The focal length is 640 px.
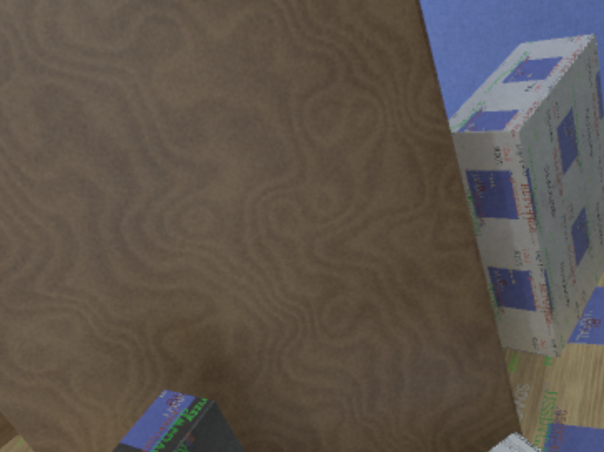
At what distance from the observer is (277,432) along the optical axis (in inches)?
17.21

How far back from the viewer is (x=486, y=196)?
19.25 inches

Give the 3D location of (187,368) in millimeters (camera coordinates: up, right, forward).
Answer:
(-90, -73, 400)

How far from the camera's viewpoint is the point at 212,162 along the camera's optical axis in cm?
34.6

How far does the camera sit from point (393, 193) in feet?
1.225

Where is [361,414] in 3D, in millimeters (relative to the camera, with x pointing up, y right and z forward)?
(-132, 42, 444)

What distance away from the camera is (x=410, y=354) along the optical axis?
0.428 meters

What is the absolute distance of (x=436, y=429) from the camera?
0.463 metres

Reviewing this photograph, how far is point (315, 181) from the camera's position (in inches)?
14.23

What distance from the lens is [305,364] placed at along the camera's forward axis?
41.6cm

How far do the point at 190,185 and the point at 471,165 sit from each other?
0.229 metres

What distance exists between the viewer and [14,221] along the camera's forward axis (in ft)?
1.115

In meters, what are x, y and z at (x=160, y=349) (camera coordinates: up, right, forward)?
(-0.077, -0.087, 0.391)
